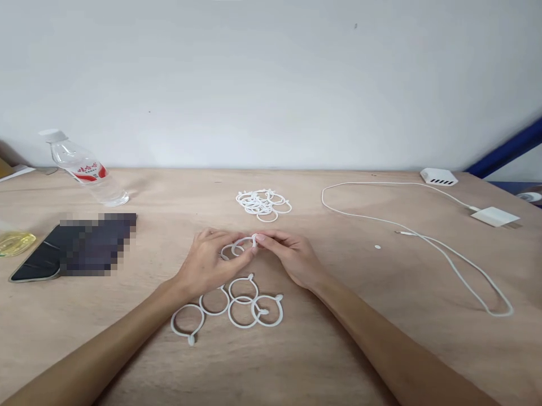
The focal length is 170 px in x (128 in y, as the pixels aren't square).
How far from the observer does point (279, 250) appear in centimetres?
26.0

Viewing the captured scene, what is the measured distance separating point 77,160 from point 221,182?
0.329 metres

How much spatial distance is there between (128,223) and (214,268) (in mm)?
272

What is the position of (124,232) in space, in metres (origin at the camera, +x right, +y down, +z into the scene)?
(-0.316, 0.086, 0.317)

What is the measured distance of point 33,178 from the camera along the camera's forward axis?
393 mm

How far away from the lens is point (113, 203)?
14.35 inches

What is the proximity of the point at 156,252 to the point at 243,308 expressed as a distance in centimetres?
19.0

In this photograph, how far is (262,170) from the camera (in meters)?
0.580

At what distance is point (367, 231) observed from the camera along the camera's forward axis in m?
0.407

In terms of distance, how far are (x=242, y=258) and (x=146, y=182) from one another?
446 millimetres

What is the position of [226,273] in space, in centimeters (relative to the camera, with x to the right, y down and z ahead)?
(-5.8, 12.1, 21.8)

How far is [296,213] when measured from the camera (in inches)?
16.87

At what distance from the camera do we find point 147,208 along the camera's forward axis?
1.195 ft

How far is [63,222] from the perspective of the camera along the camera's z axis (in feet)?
0.841

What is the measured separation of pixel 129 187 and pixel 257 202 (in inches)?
14.82

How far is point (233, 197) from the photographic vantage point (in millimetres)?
444

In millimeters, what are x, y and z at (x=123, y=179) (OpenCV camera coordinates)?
(-452, -97, 447)
